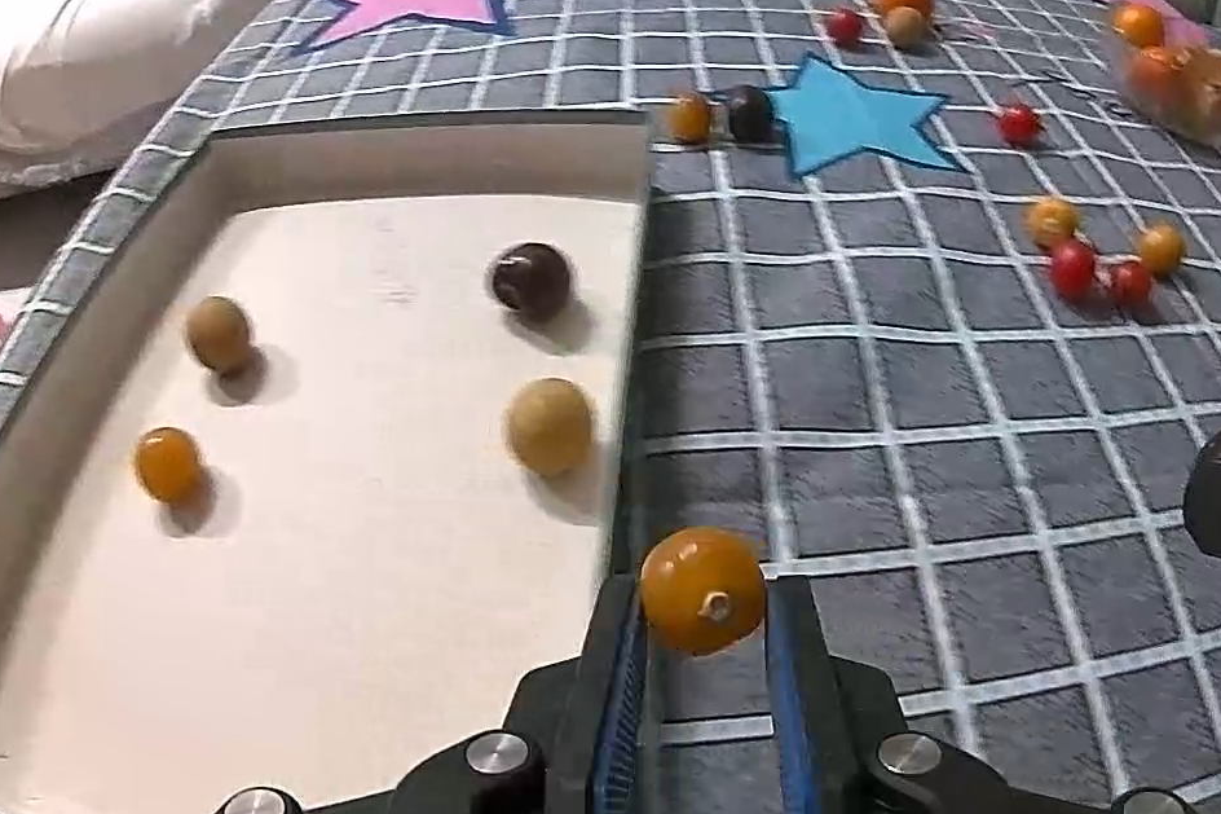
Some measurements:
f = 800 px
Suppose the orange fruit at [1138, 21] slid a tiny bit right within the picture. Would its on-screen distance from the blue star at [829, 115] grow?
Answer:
yes
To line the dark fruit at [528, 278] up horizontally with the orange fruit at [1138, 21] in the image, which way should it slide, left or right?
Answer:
right
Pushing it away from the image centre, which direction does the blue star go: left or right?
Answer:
right
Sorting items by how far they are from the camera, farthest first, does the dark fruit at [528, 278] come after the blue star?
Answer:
yes
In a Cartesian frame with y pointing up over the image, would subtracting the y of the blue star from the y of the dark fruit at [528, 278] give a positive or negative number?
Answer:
negative
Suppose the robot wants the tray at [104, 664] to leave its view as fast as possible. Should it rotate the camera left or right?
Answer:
right
